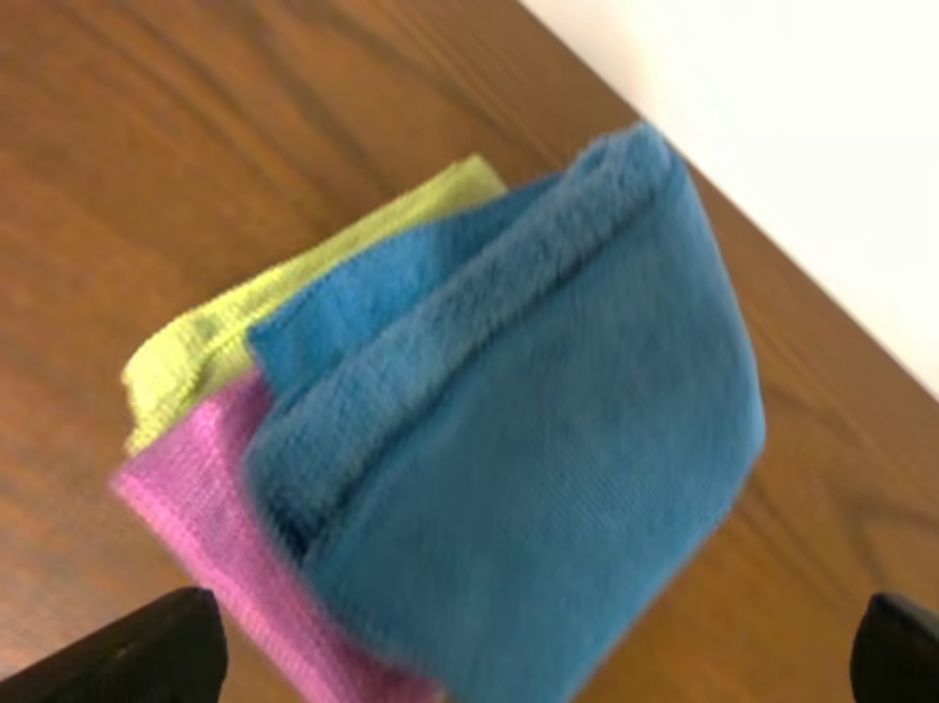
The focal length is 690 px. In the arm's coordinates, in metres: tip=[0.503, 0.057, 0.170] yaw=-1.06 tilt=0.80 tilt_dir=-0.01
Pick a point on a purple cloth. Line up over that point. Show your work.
Purple cloth: pixel (176, 483)
Where the gripper would land: (387, 589)
Error right in the image ≈ -0.045 m
Error up in the image ≈ 0.024 m
Image right, in the arm's axes = (cos(yaw), sin(yaw)) = (cos(-1.06), sin(-1.06)) = (0.489, -0.872)
Image up, in the arm's axes = (-sin(yaw), cos(yaw)) = (0.872, 0.489)
Move = error right · image right + error up · image up = -0.045 · (0.489, -0.872) + 0.024 · (0.872, 0.489) = (-0.001, 0.051) m
Target = tip + move = (0.503, 0.057) + (-0.001, 0.051) = (0.502, 0.108) m
Length of the move = √((-0.001)² + 0.051²) = 0.051 m
Lined up to begin with (within 0.02 m)? 0.051 ≥ 0.02, so no
